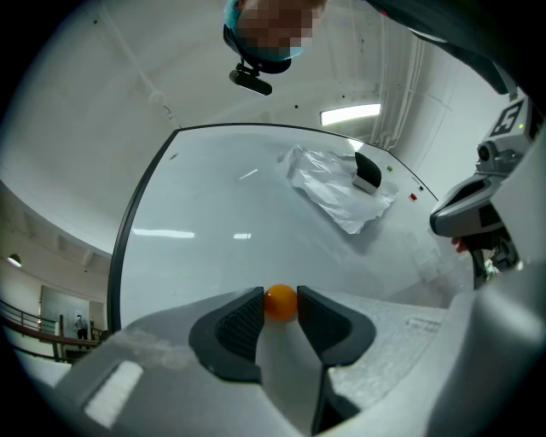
Compare the depth of pixel (244, 189) and pixel (234, 135). Which is farther? pixel (234, 135)
Estimate, in the real 3D scene, the distance from pixel (244, 189) to pixel (301, 259). I need it in cm. 12.2
Depth of pixel (321, 244) from the viewer? I need it in cm. 14.5
For this image, determine the depth of pixel (195, 140). I need it in cm. 26.3
